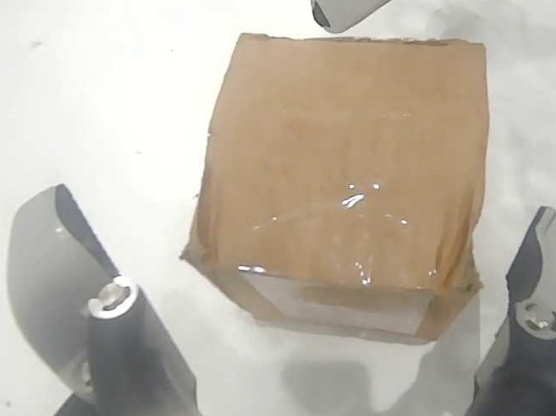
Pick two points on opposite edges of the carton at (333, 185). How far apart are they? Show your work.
Real size ≈ 7.3 cm
Edge pixels: (202, 178), (483, 194)
Size in pixels = √((483 − 202)² + (194 − 178)²) = 281 px
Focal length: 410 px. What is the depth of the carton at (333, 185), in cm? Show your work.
Depth = focal length × real size / size in pixels = 410 × 7.3 / 281 = 10.7 cm
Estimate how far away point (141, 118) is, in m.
0.234
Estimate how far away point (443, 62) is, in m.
0.120
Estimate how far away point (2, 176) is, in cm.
22.3
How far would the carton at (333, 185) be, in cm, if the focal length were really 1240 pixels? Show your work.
Depth = focal length × real size / size in pixels = 1240 × 7.3 / 281 = 32.2 cm
